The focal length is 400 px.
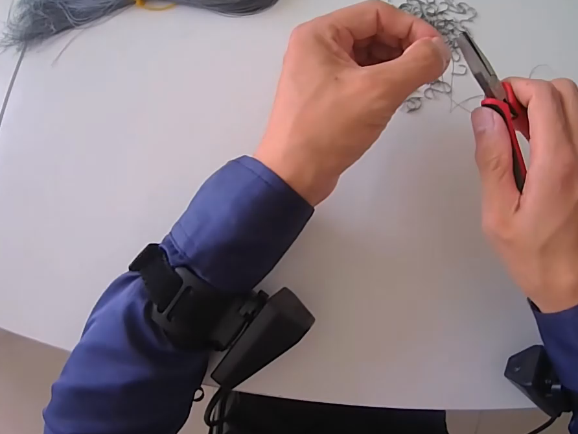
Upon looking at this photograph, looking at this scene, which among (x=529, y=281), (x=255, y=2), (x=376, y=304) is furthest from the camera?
(x=255, y=2)

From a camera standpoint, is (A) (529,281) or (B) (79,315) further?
(B) (79,315)

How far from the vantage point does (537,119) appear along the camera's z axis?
0.574ft

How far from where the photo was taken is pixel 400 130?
0.279 metres

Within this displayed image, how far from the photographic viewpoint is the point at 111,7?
0.282 metres

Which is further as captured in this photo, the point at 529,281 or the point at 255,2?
the point at 255,2

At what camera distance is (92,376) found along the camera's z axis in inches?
7.73

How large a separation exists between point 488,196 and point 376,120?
74mm

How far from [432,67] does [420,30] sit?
3.5cm

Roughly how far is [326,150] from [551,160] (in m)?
0.115

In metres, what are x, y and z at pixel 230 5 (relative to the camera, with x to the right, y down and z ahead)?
(-0.048, -0.171, 0.288)

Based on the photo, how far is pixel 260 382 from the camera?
10.27 inches

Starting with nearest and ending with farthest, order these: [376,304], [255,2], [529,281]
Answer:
[529,281]
[376,304]
[255,2]

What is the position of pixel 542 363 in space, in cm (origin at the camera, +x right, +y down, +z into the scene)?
(17.7, 10.1, 22.3)

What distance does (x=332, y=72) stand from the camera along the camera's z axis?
0.624ft

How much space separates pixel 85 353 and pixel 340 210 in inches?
7.32

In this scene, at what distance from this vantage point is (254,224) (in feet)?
0.645

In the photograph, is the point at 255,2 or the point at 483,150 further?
the point at 255,2

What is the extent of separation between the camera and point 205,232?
198 mm

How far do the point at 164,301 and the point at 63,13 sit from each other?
28.8 centimetres

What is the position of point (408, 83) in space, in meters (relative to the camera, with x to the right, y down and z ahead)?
(0.058, -0.065, 0.179)

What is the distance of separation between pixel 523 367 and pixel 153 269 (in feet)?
0.840

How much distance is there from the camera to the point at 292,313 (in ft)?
0.732
